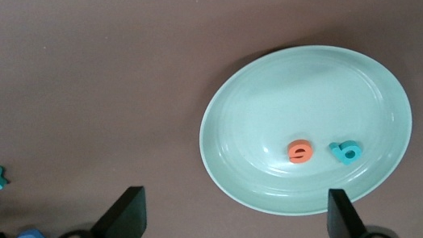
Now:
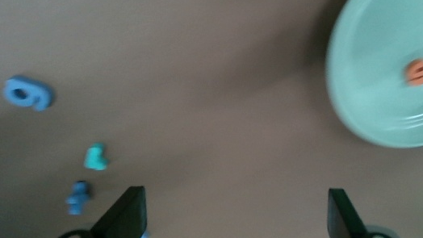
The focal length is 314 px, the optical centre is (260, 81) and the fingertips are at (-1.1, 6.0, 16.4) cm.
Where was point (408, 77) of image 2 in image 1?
[288, 154]
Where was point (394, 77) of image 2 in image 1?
[275, 151]
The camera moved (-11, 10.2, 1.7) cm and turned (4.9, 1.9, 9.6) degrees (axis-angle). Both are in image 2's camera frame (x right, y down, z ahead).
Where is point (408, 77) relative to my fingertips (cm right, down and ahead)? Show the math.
In image 1: (288, 154)
Lens distortion: small
With the camera's turn undone = (288, 154) rotated by (-4.9, -1.9, -9.6) degrees = (292, 178)
Shift in x = 292 − 408 = -116 px
Pixels from centre = 292 − 260 = 32 px
Depth = (focal length × move right − pixels from centre × move ahead) ÷ shift = (314 × (-11) − 32 × 1.7) ÷ (-116) = (-3454 − 54.4) ÷ (-116) = -3508.4 ÷ (-116) = 30.2 cm
Right of the camera ≈ 14.4 cm
Down from the camera ≈ -0.5 cm
Offset = (right, down, depth) − fingertips = (14.4, -0.5, 30.2) − (-1.1, 6.0, 16.4) = (15.5, -6.5, 13.8) cm
Between the fingers? no
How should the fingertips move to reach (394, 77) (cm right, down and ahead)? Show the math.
In image 1: (275, 151)
Lens distortion: small
With the camera's turn undone = (275, 151) rotated by (-4.9, -1.9, -9.6) degrees = (279, 177)
Shift in x = 279 − 394 = -115 px
Pixels from centre = 279 − 260 = 19 px
Depth = (focal length × move right − pixels from centre × move ahead) ÷ shift = (314 × (-11) − 19 × 1.7) ÷ (-115) = (-3454 − 32.3) ÷ (-115) = -3486.3 ÷ (-115) = 30.3 cm
Right of the camera ≈ 13.1 cm
Down from the camera ≈ -0.4 cm
Offset = (right, down, depth) − fingertips = (13.1, -0.4, 30.3) − (-1.1, 6.0, 16.4) = (14.2, -6.4, 13.9) cm
Between the fingers? no
